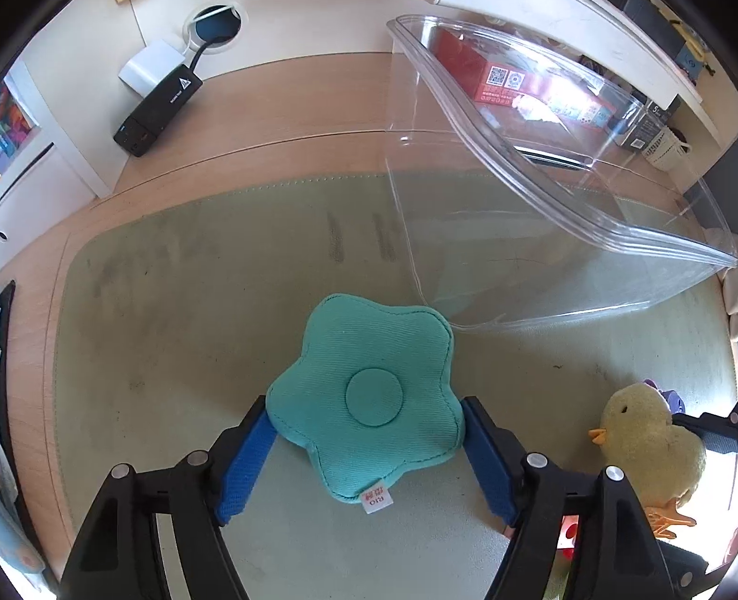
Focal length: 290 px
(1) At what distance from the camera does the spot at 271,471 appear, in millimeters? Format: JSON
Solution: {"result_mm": 108}
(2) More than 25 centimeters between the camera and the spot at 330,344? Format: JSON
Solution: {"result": false}
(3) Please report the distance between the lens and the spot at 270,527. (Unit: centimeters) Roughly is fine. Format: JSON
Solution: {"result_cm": 10}
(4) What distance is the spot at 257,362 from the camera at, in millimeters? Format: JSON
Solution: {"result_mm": 125}
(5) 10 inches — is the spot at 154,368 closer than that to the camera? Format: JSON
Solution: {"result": true}
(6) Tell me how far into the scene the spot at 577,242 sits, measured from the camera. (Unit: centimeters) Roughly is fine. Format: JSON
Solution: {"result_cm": 16}
